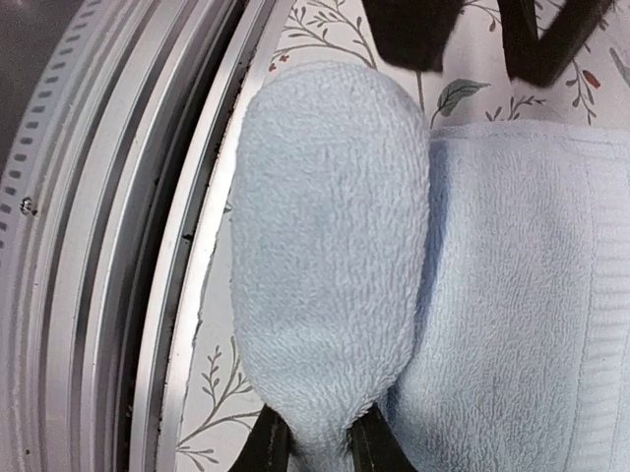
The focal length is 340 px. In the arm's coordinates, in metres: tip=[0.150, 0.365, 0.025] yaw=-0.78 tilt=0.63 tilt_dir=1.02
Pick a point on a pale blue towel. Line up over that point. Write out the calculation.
Pale blue towel: pixel (513, 383)
Spot straight below the gripper: (321, 405)
Error right in the image ≈ 0.066 m
Error up in the image ≈ -0.001 m
Image right, in the arm's axes = (cos(yaw), sin(yaw)) = (cos(-0.78), sin(-0.78)) = (0.711, -0.703)
Image up, in the arm's axes = (-sin(yaw), cos(yaw)) = (0.703, 0.711)
Move = error right * image right + error up * image up = 0.066 * (0.711, -0.703) + (-0.001) * (0.703, 0.711) = (0.046, -0.047) m
New position = tip + move = (0.150, 0.365) + (0.046, -0.047) = (0.196, 0.318) m
Length of the move = sqrt(0.046^2 + (-0.047)^2) = 0.066 m
Lined up already (within 0.02 m)? 0.066 >= 0.02, so no
